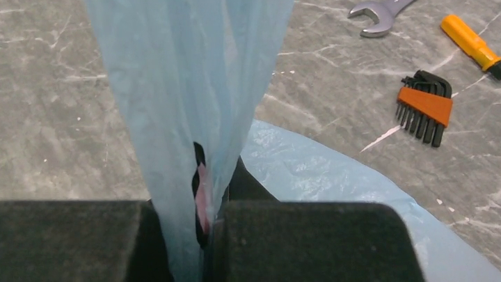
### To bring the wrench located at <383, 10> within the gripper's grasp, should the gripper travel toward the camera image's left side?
No.

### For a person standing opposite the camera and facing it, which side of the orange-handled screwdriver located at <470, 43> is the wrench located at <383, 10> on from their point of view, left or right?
Right.

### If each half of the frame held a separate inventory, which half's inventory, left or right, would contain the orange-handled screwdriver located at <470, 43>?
Right.

